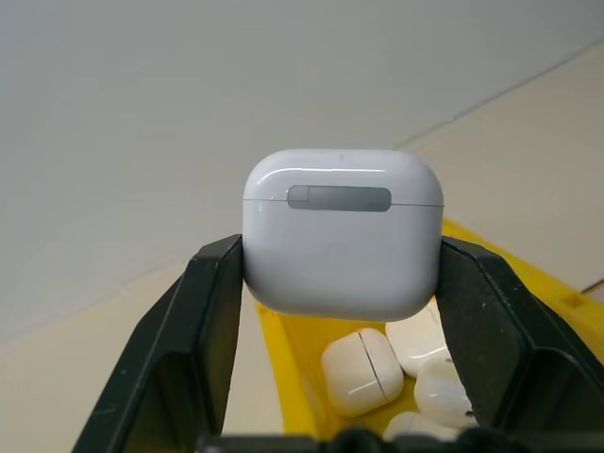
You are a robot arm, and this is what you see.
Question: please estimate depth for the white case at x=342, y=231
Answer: Roughly 8.7 centimeters

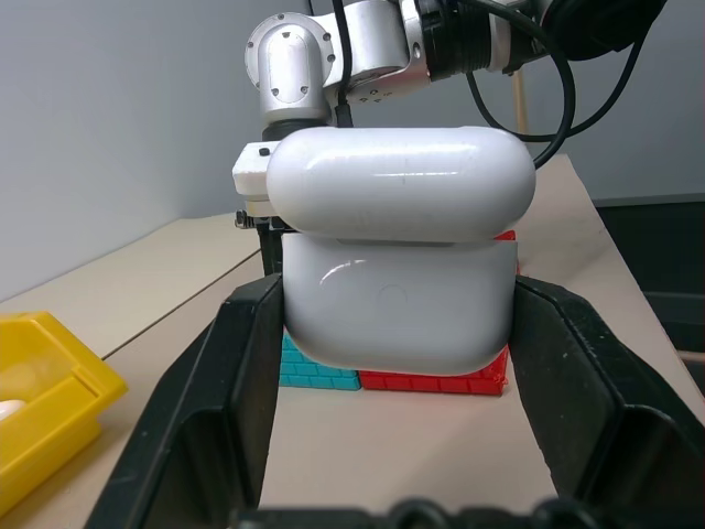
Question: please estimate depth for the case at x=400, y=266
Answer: Roughly 8.8 centimeters

